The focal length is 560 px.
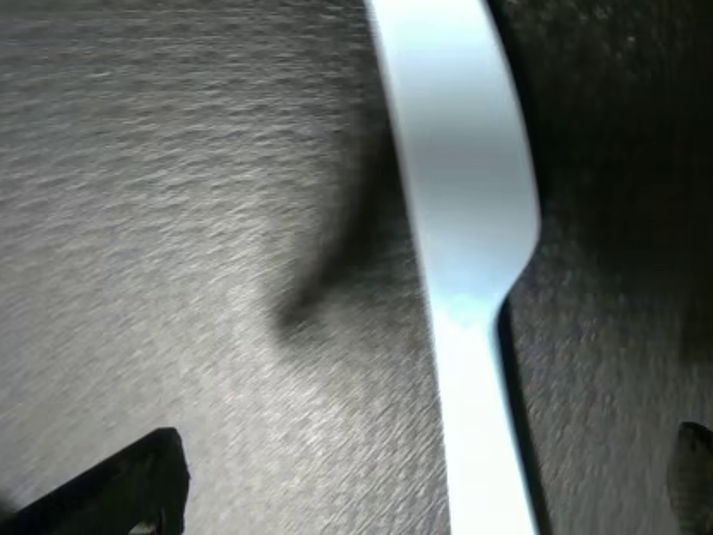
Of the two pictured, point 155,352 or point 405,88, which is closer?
point 405,88

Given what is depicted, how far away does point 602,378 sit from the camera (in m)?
0.110

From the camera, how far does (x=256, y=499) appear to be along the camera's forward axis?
13.7cm

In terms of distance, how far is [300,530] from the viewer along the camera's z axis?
0.138 metres

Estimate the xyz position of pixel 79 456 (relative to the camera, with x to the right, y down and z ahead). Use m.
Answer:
(-0.066, 0.046, 0.143)

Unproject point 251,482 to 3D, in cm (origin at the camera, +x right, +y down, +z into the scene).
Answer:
(-2.5, 5.1, 13.6)

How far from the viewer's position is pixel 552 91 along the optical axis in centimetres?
9.5

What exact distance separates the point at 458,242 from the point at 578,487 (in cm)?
6.3

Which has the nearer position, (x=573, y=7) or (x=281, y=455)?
(x=573, y=7)

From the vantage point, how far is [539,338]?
0.360 ft

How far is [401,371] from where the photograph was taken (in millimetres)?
119

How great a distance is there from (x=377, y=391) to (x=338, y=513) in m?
0.035

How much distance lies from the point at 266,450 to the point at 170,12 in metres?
0.093

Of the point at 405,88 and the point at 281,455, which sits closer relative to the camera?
the point at 405,88

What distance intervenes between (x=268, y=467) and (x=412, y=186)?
7.5 centimetres

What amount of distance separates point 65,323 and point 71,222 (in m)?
0.024

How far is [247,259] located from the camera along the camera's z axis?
11.8cm

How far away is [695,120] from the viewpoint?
0.300 ft

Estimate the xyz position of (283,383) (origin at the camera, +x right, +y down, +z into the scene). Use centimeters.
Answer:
(-1.6, 2.5, 12.5)

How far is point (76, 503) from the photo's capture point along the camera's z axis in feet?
0.237

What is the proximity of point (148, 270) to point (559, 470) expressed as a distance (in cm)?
9.9
